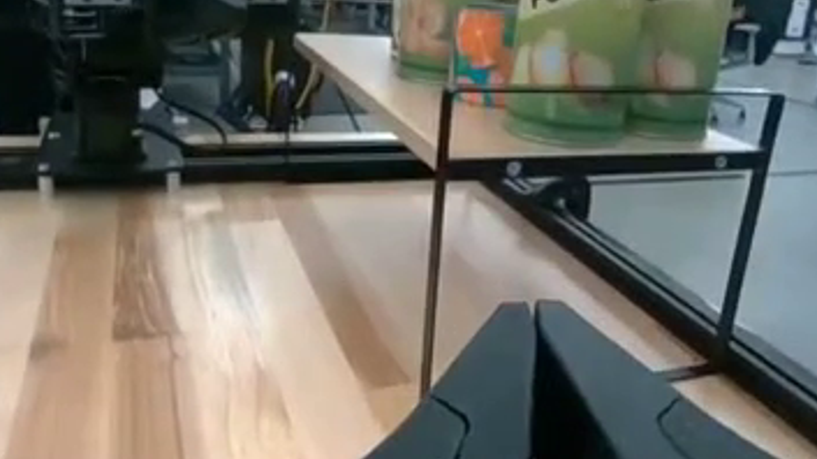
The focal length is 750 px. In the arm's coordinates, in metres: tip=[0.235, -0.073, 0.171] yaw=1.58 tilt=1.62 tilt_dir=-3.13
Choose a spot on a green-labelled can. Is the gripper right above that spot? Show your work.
Green-labelled can: pixel (579, 8)
Going straight down, the gripper lands: below the picture
Error right in the picture ≈ 0.048 m
Error up in the picture ≈ 0.285 m
Picture right, in the arm's axes = (cos(yaw), sin(yaw)) = (cos(1.58), sin(1.58)) = (-0.009, 1.000)
Picture up, in the arm's axes = (-sin(yaw), cos(yaw)) = (-1.000, -0.009)
Move = error right * picture right + error up * picture up = 0.048 * (-0.009, 1.000) + 0.285 * (-1.000, -0.009) = (-0.285, 0.045) m
Target = tip + move = (0.235, -0.073) + (-0.285, 0.045) = (-0.050, -0.028) m
Length of the move = sqrt((-0.285)^2 + 0.045^2) = 0.289 m
Lined up (within 0.02 m)? 0.289 >= 0.02, so no
